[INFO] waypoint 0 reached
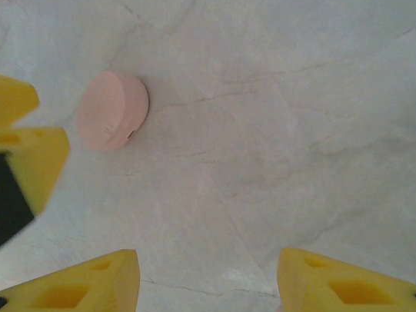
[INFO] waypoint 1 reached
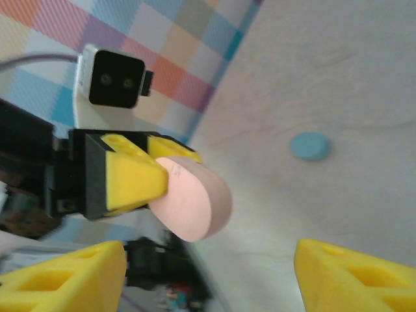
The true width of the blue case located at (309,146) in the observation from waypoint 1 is sixty-one millimetres.
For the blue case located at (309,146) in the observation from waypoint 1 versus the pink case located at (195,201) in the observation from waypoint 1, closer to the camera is the pink case.
